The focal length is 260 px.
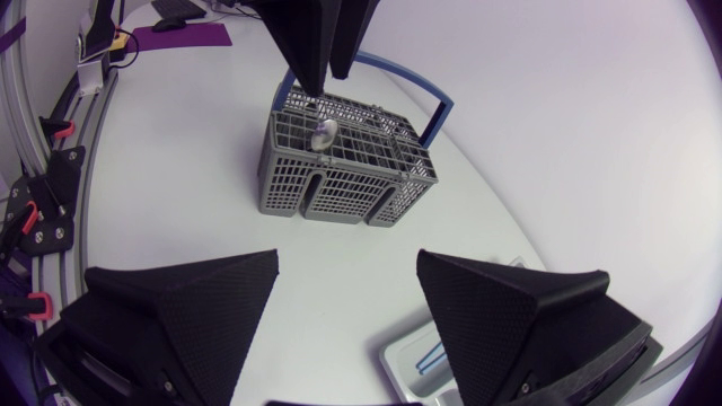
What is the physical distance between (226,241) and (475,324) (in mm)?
289

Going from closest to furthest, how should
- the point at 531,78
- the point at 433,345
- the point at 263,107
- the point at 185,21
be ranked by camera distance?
1. the point at 433,345
2. the point at 263,107
3. the point at 531,78
4. the point at 185,21

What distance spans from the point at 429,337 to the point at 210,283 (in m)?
0.334

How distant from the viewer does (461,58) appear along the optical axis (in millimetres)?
668

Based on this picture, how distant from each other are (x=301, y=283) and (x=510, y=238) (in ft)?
1.738

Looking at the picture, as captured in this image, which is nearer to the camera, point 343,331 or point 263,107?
point 343,331

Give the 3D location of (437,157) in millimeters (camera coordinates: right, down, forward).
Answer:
(224, -85, 637)

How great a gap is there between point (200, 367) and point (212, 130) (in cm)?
41.7

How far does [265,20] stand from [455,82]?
2.430 feet

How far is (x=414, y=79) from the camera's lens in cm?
28.4

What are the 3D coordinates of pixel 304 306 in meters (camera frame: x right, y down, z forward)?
(-0.054, 0.134, 0.271)

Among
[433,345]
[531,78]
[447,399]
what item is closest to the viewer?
[447,399]

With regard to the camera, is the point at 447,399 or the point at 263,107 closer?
the point at 447,399

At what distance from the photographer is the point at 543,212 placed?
56.0 centimetres

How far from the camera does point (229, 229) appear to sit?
29.3 centimetres

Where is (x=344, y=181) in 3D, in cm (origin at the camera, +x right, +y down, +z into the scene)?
(-0.7, -1.1, 30.2)

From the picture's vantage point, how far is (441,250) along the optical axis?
42.2cm

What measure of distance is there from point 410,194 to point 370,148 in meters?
0.092

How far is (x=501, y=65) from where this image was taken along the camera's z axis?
0.578 m

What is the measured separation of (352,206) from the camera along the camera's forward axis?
349 millimetres

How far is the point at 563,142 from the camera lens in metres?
0.487

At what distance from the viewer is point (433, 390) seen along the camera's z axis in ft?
0.724

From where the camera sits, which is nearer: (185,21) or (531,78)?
(531,78)
